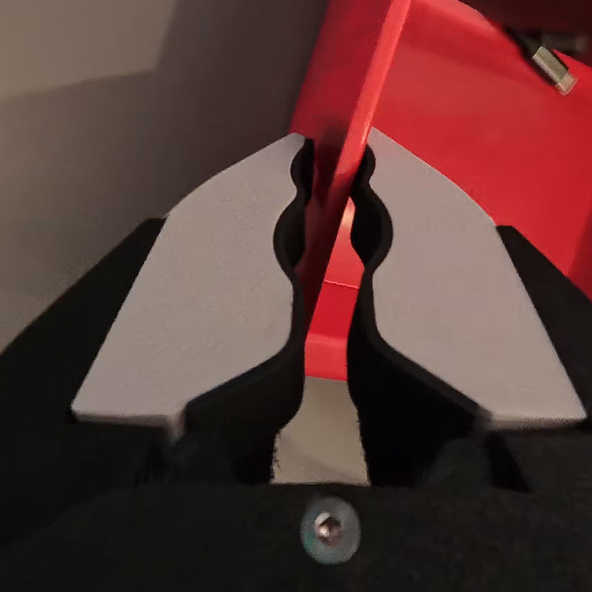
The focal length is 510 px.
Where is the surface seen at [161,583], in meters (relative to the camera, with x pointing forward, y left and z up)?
(0.054, 0.011, -0.024)

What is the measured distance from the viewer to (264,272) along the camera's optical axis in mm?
86

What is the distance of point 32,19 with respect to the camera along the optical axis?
0.161 m

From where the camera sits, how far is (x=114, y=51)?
6.73 inches

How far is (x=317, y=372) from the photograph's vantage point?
0.199 meters

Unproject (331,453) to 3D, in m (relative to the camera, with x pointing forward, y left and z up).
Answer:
(0.260, -0.018, -0.066)

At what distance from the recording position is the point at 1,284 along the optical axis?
7.60 inches

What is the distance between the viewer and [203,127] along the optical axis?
18.9cm

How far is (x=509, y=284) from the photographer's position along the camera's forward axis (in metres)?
0.081

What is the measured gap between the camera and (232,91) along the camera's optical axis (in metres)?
0.186

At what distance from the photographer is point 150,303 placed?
0.082 meters

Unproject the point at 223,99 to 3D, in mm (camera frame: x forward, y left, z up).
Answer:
(186, 27, 77)
